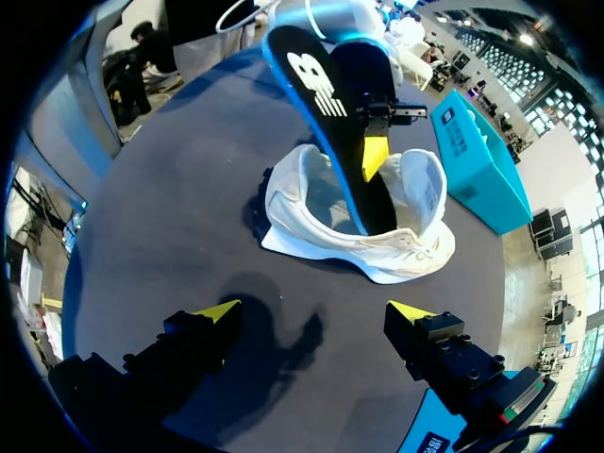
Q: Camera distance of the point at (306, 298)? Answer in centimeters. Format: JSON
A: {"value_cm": 22.5}
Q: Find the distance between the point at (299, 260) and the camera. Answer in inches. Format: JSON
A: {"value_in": 9.4}
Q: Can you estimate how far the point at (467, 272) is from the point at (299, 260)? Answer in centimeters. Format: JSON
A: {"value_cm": 35.2}
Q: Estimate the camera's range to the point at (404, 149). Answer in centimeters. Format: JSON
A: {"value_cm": 37.4}
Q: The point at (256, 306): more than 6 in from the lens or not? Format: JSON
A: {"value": true}
